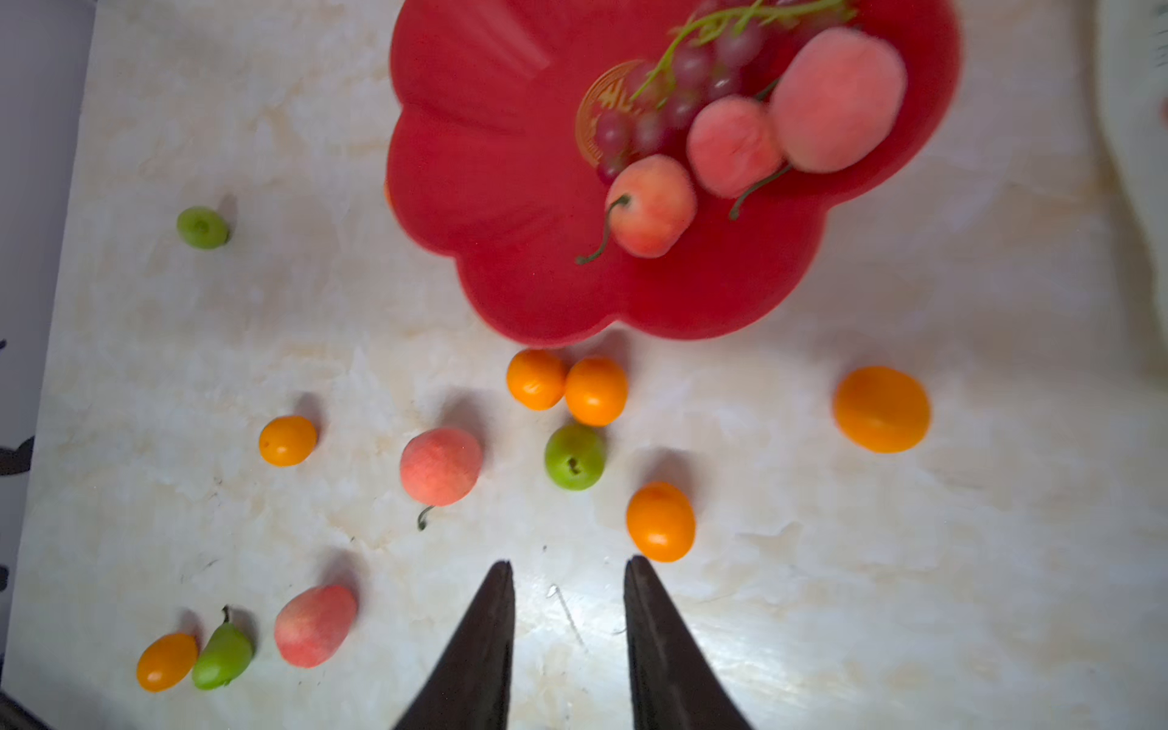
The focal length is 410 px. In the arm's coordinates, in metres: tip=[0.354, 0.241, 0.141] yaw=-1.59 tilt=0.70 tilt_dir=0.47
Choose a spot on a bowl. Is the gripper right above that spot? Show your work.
Bowl: at (493, 126)
Going straight down, the gripper lands at: (645, 492)
Offset right in the picture ≈ -0.086 m
Offset up in the picture ≈ 0.192 m
Picture right, in the arm's axes = (cos(yaw), sin(yaw)) = (cos(-1.59), sin(-1.59)) = (-0.019, -1.000)
Picture up, in the arm's axes = (-sin(yaw), cos(yaw)) = (1.000, -0.019)
Move = offset right · picture right + offset up · picture up = -0.086 · (-0.019, -1.000) + 0.192 · (1.000, -0.019) = (0.194, 0.082) m
Goal = tip + move = (0.354, 0.241) + (0.194, 0.082) = (0.548, 0.323) m
Distance to move = √(0.194² + 0.082²) = 0.211 m
Lined up (within 0.02 m)? 0.211 ≥ 0.02, so no
